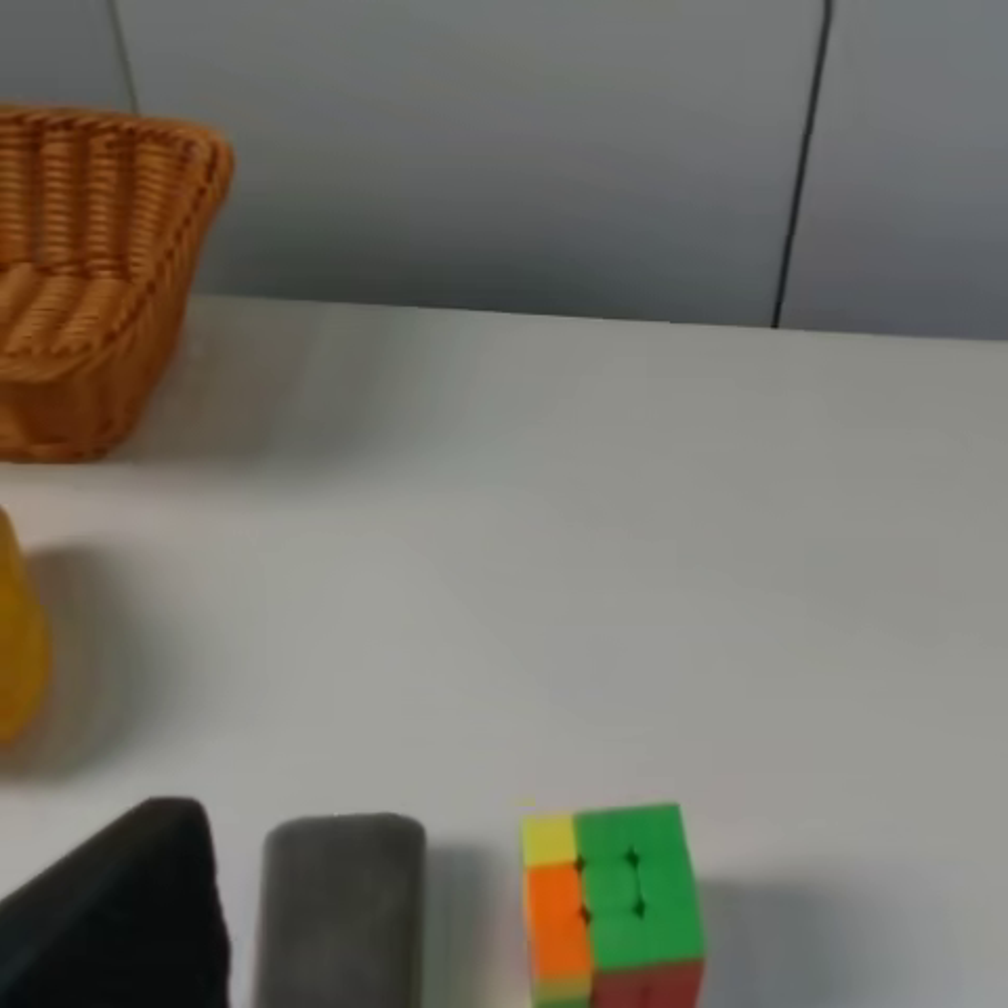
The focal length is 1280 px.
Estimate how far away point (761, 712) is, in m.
0.511
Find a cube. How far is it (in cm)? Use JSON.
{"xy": [610, 904], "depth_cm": 37.2}
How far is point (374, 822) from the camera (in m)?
0.433
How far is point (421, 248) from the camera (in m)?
0.730
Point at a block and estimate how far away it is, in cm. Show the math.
Location: (341, 904)
Edges: (261, 910), (423, 910)
Size in pixels = 423 - 261 = 162 px
Physical size ≈ 5.0 cm
Depth = focal length * physical size / size in pixels = 1280 * 5.0 / 162 = 39.5 cm
